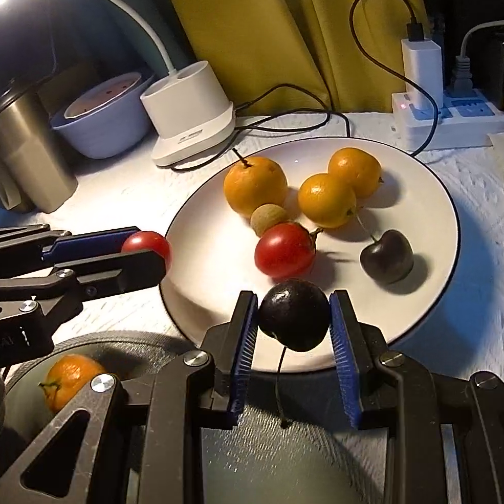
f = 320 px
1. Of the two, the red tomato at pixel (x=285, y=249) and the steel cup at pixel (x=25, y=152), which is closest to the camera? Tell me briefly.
The red tomato, it seems.
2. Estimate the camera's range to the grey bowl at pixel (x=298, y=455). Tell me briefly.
110 mm from the camera.
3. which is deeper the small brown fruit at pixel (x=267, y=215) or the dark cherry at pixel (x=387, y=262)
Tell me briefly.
The small brown fruit sits farther back.
